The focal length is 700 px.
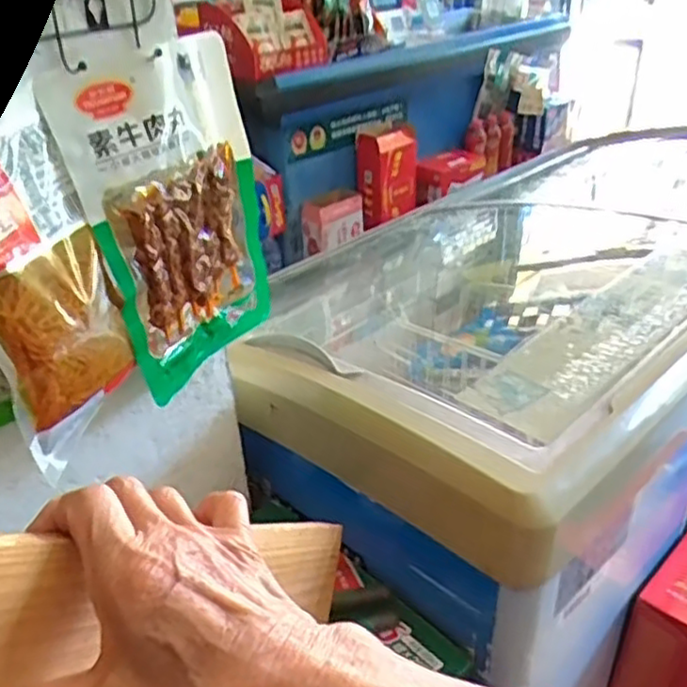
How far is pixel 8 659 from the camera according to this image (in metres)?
0.26

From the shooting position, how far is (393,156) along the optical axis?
2677mm

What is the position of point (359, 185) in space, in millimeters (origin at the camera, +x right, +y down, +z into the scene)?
(63, -601, 2672)

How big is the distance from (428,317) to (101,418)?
674 millimetres

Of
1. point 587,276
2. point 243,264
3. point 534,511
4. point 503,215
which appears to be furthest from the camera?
point 587,276

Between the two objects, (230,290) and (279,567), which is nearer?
(279,567)

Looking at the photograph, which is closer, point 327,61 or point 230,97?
point 230,97

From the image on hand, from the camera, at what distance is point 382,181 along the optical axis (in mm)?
2653

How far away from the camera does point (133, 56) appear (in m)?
0.50

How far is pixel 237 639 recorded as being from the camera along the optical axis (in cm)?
25.1

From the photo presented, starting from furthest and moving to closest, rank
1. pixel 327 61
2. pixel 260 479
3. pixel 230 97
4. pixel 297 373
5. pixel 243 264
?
1. pixel 327 61
2. pixel 260 479
3. pixel 297 373
4. pixel 243 264
5. pixel 230 97

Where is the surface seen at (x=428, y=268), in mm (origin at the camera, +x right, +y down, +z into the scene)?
(139, -122, 1148)

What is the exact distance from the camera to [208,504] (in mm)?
336

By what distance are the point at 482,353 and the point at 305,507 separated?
0.43 metres

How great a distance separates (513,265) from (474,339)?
0.17 meters

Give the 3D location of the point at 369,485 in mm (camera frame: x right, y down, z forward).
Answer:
(23, 126, 626)

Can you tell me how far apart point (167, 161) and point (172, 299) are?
0.352 ft

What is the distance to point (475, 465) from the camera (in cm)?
54.3

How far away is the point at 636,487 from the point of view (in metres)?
0.72

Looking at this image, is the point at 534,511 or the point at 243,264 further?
the point at 243,264

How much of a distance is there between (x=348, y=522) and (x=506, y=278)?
743 mm

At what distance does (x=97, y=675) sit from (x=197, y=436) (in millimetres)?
414

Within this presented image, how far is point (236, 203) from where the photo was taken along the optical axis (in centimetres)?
60.0
